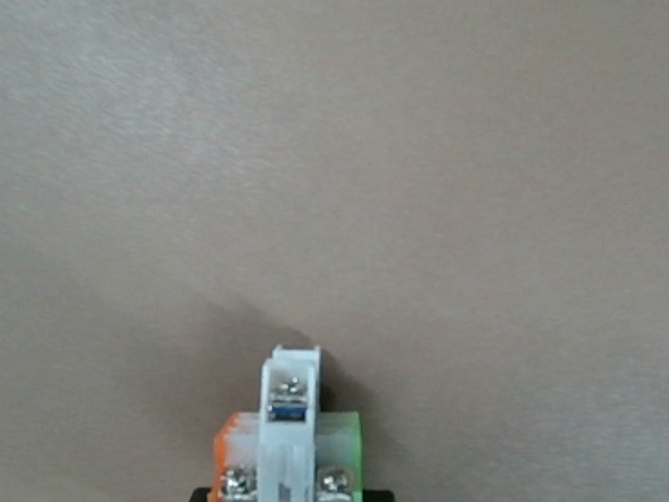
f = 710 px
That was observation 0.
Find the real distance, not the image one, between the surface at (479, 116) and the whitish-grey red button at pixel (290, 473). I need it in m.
About 0.094 meters.
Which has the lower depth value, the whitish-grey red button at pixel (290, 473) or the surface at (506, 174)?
The whitish-grey red button at pixel (290, 473) is closer.
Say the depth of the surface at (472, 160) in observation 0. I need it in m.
The surface at (472, 160) in observation 0 sits about 0.171 meters away.
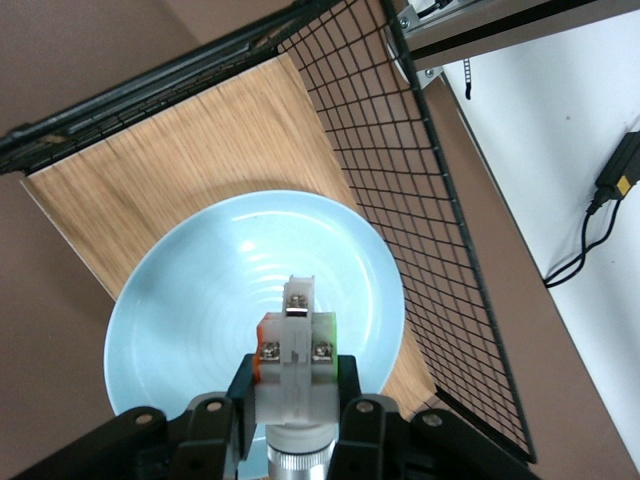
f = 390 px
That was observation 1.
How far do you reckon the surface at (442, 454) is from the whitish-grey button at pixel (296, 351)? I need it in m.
Somewhere around 0.060 meters.
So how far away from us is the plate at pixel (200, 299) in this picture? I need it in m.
Maybe 0.223 meters.
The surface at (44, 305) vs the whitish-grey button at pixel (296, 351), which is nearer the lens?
Going with the whitish-grey button at pixel (296, 351).
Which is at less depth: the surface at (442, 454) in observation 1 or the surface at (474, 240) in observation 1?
The surface at (442, 454) in observation 1, it seems.
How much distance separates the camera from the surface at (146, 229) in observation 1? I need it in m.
0.208 meters from the camera.
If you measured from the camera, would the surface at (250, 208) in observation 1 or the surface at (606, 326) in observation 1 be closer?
It looks like the surface at (250, 208) in observation 1 is nearer.
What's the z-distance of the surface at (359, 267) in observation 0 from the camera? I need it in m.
Somewhere near 0.170 meters.
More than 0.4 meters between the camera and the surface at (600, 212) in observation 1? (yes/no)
yes
